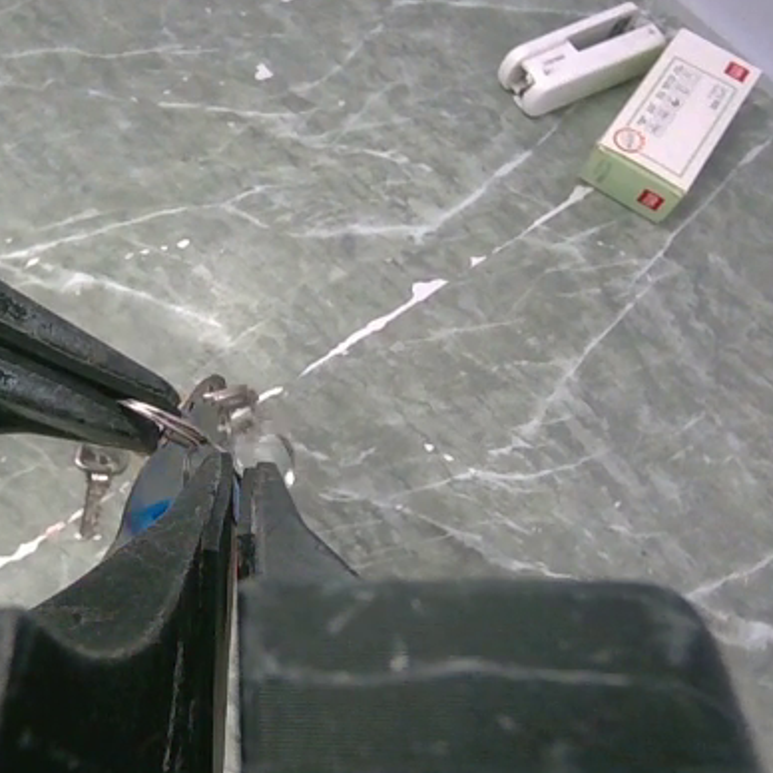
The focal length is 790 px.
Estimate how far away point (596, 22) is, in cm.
48.4
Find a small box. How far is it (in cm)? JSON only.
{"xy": [646, 164], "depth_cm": 43.4}
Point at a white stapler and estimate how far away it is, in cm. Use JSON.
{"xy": [580, 60], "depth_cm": 47.2}
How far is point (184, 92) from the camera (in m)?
0.481
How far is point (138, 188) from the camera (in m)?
0.450
